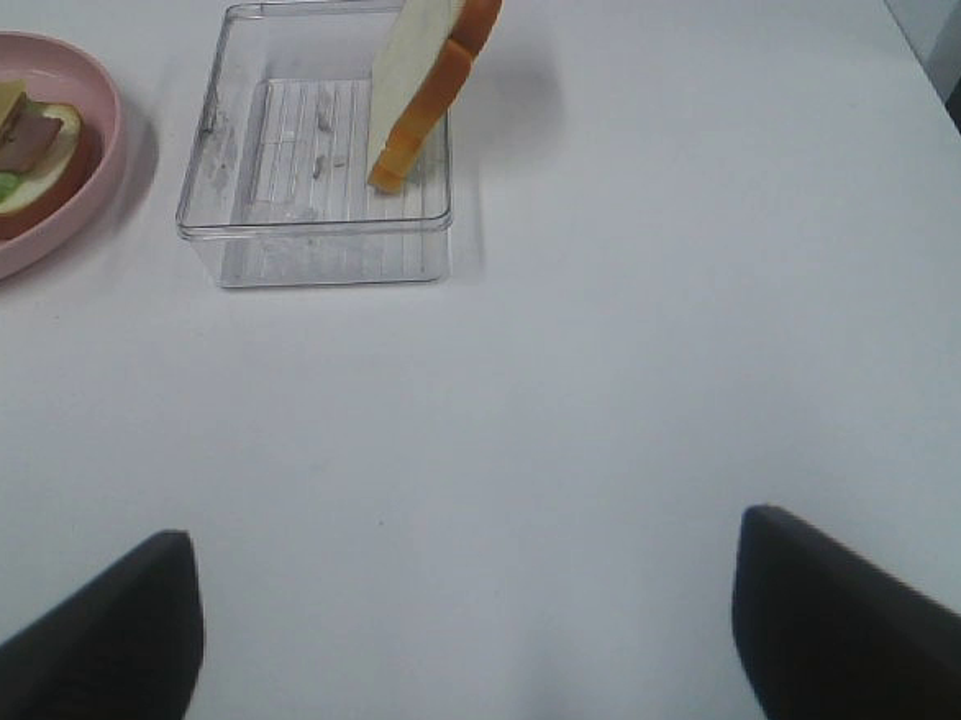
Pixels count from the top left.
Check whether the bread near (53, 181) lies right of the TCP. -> No.
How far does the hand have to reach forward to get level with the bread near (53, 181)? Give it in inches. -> 14.0 inches.
